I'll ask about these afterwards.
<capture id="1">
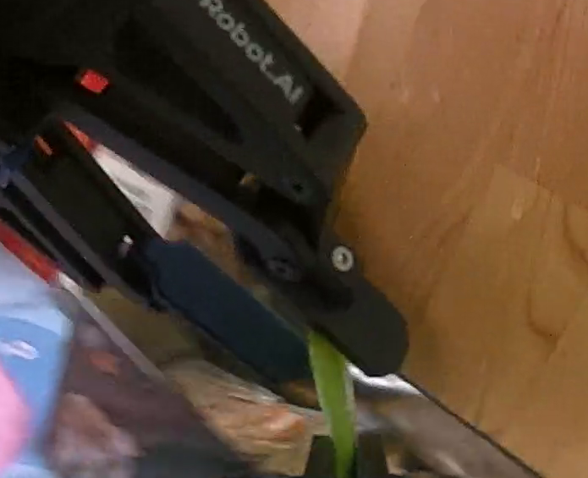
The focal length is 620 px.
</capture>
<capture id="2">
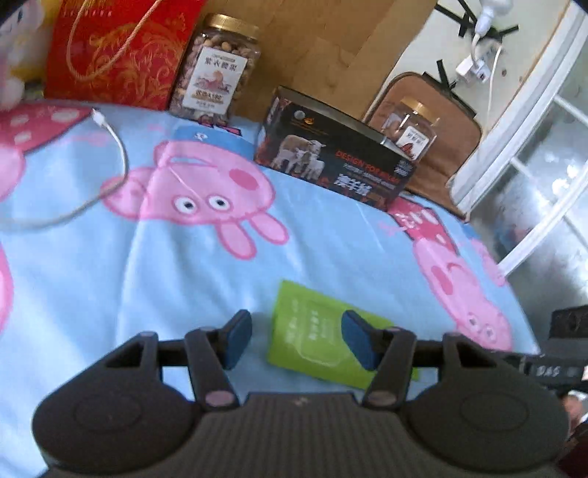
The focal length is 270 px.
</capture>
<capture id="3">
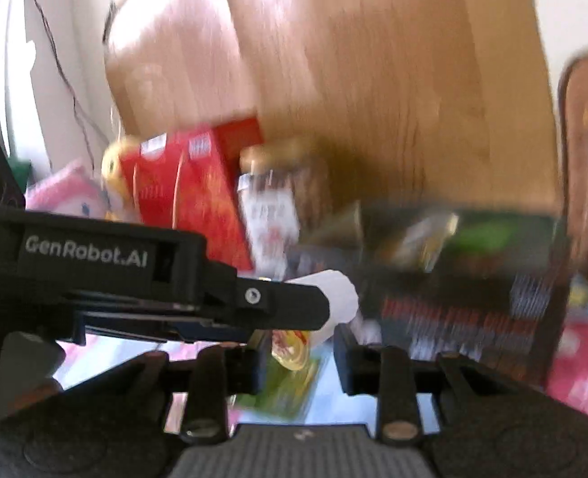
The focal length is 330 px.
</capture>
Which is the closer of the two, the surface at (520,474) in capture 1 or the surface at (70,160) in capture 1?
surface at (70,160) in capture 1
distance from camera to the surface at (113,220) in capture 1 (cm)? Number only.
17.9
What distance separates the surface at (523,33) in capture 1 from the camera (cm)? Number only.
36.8
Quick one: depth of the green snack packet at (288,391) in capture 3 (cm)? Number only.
22.0
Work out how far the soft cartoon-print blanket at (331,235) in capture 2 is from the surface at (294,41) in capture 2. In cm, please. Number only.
38.2
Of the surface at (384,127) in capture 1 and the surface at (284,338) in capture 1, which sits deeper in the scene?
surface at (384,127) in capture 1
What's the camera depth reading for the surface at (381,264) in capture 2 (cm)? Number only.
27.6
